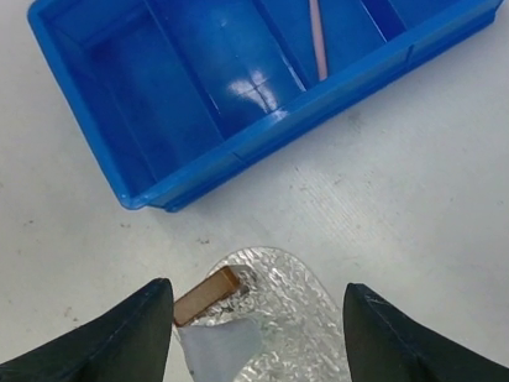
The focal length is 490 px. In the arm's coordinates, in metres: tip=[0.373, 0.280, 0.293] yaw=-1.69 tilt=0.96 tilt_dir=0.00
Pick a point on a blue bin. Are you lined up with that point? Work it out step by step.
Blue bin: at (209, 89)
Spot straight below the gripper: (317, 277)
Error right in the image: about -0.097 m
Error up in the image: about 0.174 m
Image right, in the arm's axes = (cos(yaw), sin(yaw)) = (cos(-1.69), sin(-1.69)) = (-0.119, -0.993)
Image up, in the arm's axes = (-sin(yaw), cos(yaw)) = (0.993, -0.119)
Move = error right * image right + error up * image up = -0.097 * (-0.119, -0.993) + 0.174 * (0.993, -0.119) = (0.184, 0.076) m
New position = tip + move = (0.373, 0.280) + (0.184, 0.076) = (0.557, 0.356) m
Length of the move = sqrt(0.184^2 + 0.076^2) = 0.199 m
Lined up (within 0.02 m)? 0.199 >= 0.02, so no
